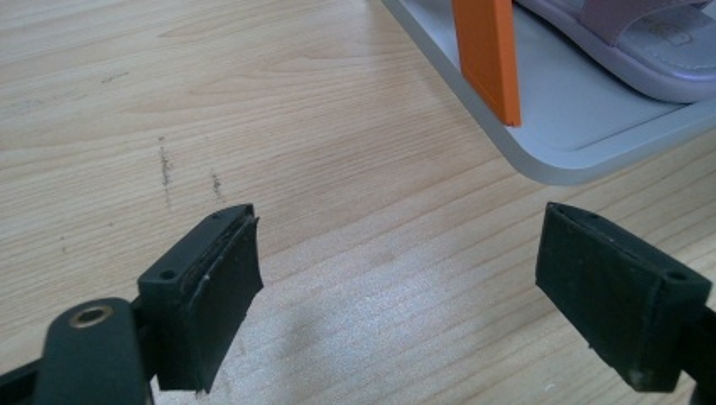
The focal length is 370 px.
**Question:** What's the depth of pixel [279, 83] in this frame? Roughly is fine.
**Answer:** The camera is 19 centimetres from pixel [279, 83].

**Question:** Is it the lilac sandal located at [640, 43] or pixel [142, 297] that's closer to the camera?
**Answer:** Pixel [142, 297].

**Question:** Which is the closer of the two, pixel [698, 324] or pixel [696, 97]?
**Answer:** Pixel [698, 324] is closest.

**Question:** Checking: how far is pixel [355, 135] from pixel [142, 297]? Roughly is fine.
**Answer:** The distance is about 12 centimetres.

**Question:** What's the camera depth reading for pixel [629, 218]? Roughly is fine.
**Answer:** About 15 centimetres.

**Question:** Where along the depth axis is pixel [299, 194], counting from the camera? Roughly is fine.
**Answer:** Around 16 centimetres.

